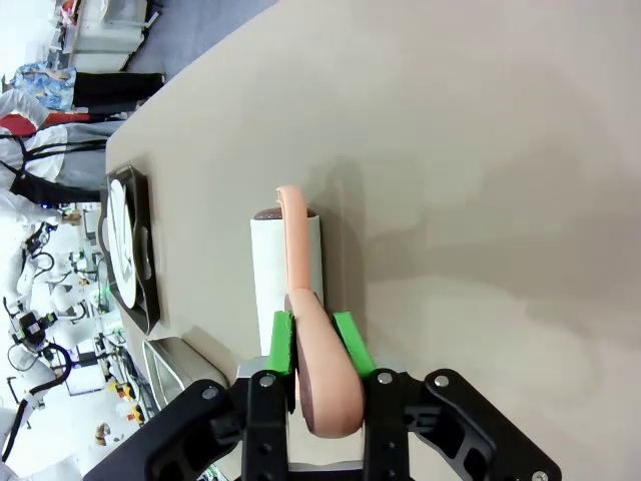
is point x=365, y=111 nearer to camera compared to the table at x=481, y=150
Yes or no? no
In this picture, how far from the camera is the lint roller at x=271, y=266? I need it in meters. Relative to the camera, the lint roller at x=271, y=266 sits at a depth of 0.207 metres.
From where this photo was taken, how far away is point x=92, y=265? I need it in meters. The photo places point x=92, y=265 at a depth of 3.219 metres.
Tell me if point x=625, y=194 is nearer to the camera than 0.2 metres. Yes or no? yes
Which is farther out, point x=555, y=419 or point x=151, y=237? In this photo, of point x=555, y=419 and point x=151, y=237, the more distant one is point x=151, y=237.
What distance separates point x=152, y=218 from the camera? I need it in meters. In camera coordinates, point x=152, y=218 has a depth of 0.531 metres.
